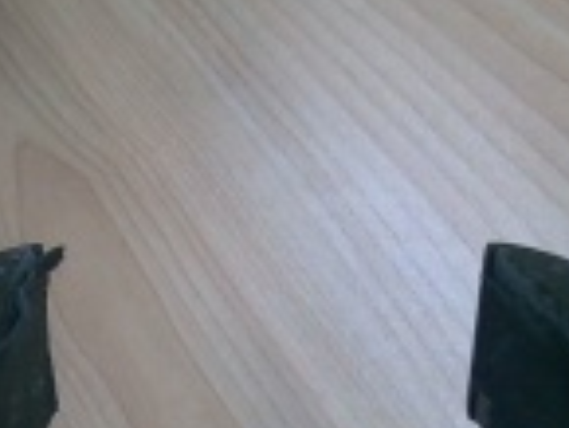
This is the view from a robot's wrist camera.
Tell me the distance between the camera and the spot at (80, 253).
a: 43 cm
b: 180 cm
c: 21 cm
d: 88 cm
Answer: c
Guess how far the spot at (370, 21) is from the lens.
a: 23 cm
b: 16 cm
Answer: a
Out of the spot at (9, 72) and the spot at (512, 159), which is closer in?
a: the spot at (512, 159)
b: the spot at (9, 72)
Answer: a
Please tell me the depth of the spot at (339, 41) as seen from the camera.
a: 47 cm
b: 23 cm
Answer: b
What is the distance between the camera and the spot at (206, 92)?
a: 23 cm
b: 15 cm
Answer: a
